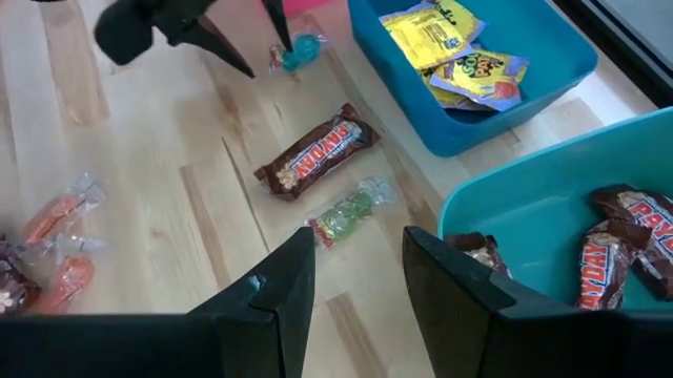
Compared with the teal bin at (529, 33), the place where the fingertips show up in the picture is lower.
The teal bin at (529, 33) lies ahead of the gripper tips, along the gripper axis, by 21.6 centimeters.
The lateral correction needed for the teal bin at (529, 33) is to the right.
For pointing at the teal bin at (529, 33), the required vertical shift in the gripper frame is up.
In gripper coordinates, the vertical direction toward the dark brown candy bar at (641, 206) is down.
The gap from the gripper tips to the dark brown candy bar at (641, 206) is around 24.5 centimeters.
